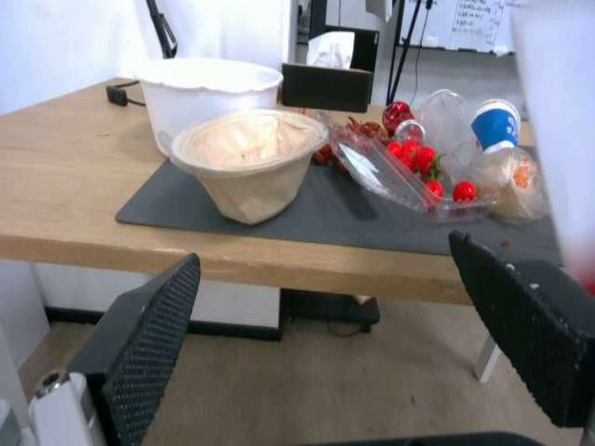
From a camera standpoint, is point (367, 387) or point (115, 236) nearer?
point (115, 236)

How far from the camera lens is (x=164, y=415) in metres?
0.92

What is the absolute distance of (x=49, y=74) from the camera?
32.26 inches

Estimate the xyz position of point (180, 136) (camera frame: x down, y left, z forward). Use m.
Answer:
(-0.070, 0.119, 0.303)

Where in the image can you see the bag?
(558, 111)

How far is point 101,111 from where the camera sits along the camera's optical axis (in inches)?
22.72

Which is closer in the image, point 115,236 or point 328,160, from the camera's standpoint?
point 115,236

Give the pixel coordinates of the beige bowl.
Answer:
(248, 160)

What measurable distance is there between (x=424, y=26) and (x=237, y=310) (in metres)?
2.18

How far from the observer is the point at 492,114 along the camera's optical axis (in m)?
0.48

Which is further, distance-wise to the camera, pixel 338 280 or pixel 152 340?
pixel 338 280

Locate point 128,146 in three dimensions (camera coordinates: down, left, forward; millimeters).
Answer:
(-95, 261, 459)

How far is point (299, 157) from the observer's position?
0.29 meters

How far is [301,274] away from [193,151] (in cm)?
14.6

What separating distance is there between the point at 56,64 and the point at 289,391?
3.265 feet

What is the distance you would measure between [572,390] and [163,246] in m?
0.28

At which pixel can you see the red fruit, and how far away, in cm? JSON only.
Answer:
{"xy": [427, 168], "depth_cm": 40.6}

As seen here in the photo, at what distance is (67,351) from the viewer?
105.6 cm

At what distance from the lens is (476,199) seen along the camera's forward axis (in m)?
0.38

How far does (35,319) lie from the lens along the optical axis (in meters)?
1.05
